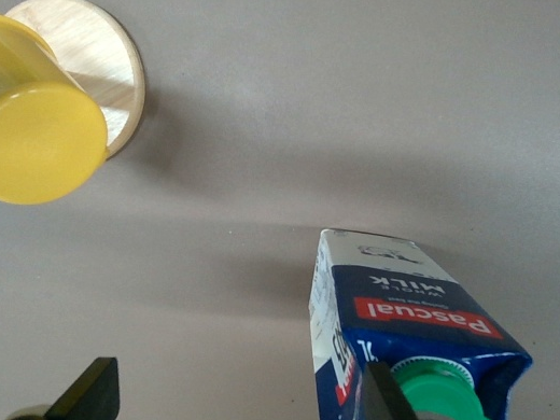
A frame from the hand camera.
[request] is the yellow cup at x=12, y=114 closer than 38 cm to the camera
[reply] Yep.
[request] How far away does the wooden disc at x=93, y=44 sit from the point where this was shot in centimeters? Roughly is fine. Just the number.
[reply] 32
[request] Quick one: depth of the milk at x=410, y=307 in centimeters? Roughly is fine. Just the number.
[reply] 18
